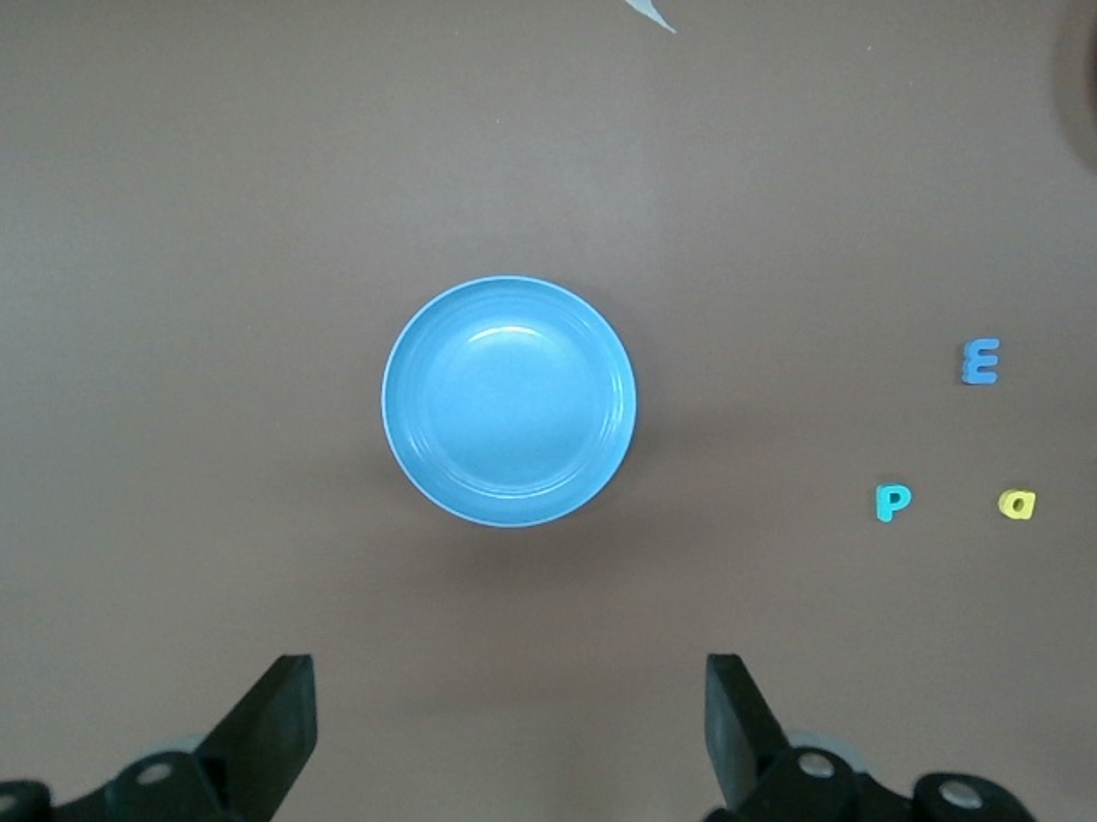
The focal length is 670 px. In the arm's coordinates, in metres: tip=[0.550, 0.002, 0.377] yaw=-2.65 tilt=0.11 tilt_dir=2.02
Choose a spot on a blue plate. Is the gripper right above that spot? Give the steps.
Blue plate: at (508, 394)
Where the gripper would land: (543, 403)
Gap right in the picture ≈ -0.028 m
Gap up in the picture ≈ 0.008 m
Picture right, in the arm's axes = (cos(yaw), sin(yaw)) = (cos(-2.65), sin(-2.65)) = (-0.882, -0.472)
Picture up, in the arm's axes = (-sin(yaw), cos(yaw)) = (0.472, -0.882)
Move = gap right × picture right + gap up × picture up = -0.028 × (-0.882, -0.472) + 0.008 × (0.472, -0.882) = (0.028, 0.006) m
Goal = tip + move = (0.550, 0.002) + (0.028, 0.006) = (0.578, 0.008) m
Length of the move = √(0.028² + 0.006²) = 0.029 m
Lined up (within 0.02 m)? 0.029 ≥ 0.02, so no
